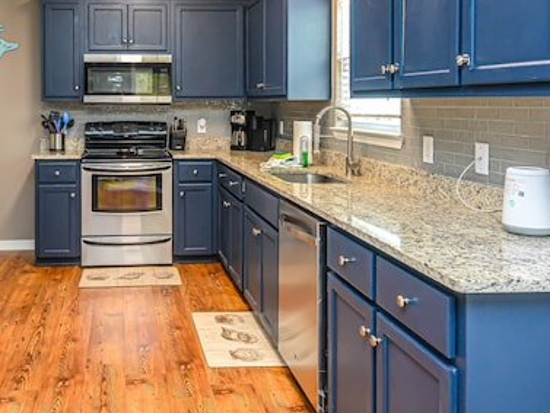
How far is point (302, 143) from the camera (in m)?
4.777
